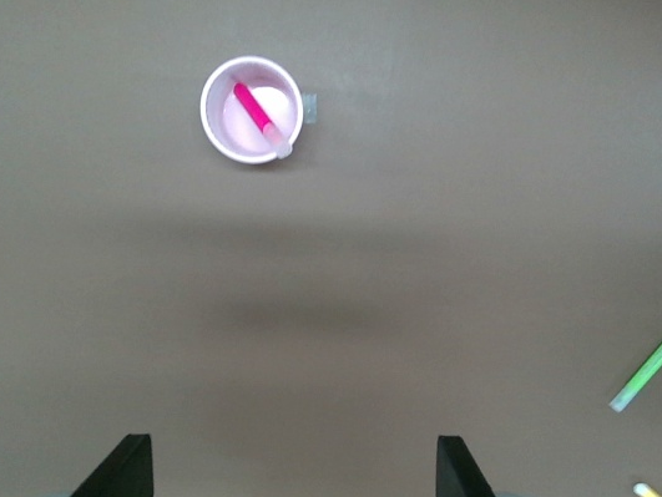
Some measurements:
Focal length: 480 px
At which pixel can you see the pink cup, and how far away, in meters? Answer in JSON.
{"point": [217, 128], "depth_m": 0.48}

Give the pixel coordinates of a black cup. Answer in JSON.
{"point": null}

